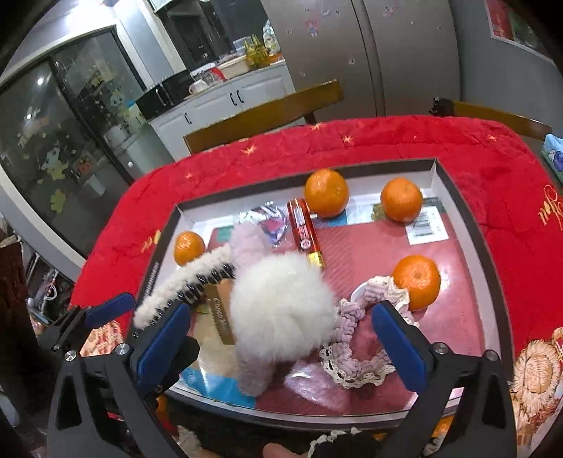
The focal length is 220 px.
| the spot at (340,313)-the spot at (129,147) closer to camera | spot at (340,313) |
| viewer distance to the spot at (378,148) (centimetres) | 26.3 |
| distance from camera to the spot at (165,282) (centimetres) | 17.5 |
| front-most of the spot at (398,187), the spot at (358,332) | spot at (358,332) |
